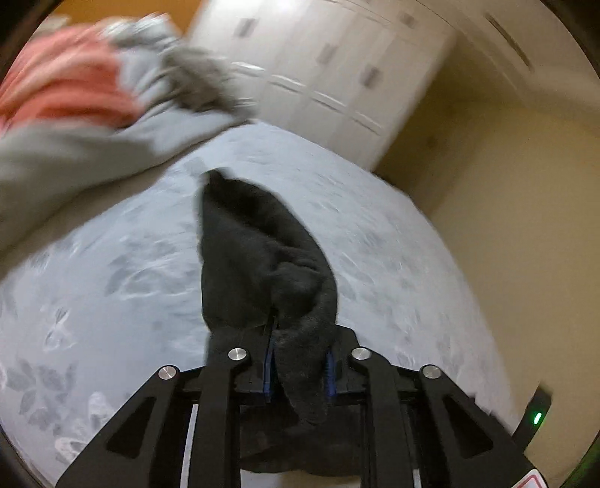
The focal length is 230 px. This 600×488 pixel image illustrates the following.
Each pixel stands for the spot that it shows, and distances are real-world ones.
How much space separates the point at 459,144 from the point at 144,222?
3.71 metres

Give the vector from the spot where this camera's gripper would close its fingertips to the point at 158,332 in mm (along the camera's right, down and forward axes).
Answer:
(-180, 66, 110)

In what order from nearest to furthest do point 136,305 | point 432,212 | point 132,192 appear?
point 136,305, point 132,192, point 432,212

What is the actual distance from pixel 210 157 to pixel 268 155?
0.30 m

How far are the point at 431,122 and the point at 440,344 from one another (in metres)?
4.38

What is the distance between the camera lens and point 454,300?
67.3 centimetres

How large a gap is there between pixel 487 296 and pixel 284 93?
2.64 meters

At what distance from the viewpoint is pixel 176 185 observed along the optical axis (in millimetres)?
476

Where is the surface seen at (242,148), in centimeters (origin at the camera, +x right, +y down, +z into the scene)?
(-22.9, -40.4, 82.0)

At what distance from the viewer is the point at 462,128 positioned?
249.4cm

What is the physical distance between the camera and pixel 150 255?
1.036 ft

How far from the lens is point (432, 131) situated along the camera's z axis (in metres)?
3.27

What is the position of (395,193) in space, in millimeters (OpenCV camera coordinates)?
(615, -385, 1400)

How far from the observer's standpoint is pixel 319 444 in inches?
8.24

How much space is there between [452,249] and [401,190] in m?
1.82

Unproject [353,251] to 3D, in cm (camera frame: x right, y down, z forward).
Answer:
(13.6, -0.3, 59.9)

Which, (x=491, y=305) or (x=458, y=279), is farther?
(x=491, y=305)

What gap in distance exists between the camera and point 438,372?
0.07m

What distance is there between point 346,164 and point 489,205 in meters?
1.81

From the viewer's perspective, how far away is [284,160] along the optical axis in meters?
0.91

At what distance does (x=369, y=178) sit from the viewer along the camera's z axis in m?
1.36

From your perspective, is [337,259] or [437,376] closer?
[437,376]

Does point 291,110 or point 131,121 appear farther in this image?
point 291,110

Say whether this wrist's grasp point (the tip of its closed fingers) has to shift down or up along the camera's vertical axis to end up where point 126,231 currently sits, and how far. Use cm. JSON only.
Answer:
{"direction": "up", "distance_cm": 7.1}

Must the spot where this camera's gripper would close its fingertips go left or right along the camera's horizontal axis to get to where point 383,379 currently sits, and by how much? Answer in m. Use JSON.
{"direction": "right", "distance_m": 0.028}

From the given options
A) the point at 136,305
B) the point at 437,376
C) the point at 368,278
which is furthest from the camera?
the point at 368,278

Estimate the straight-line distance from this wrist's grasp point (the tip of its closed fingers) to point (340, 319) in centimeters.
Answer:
29.0
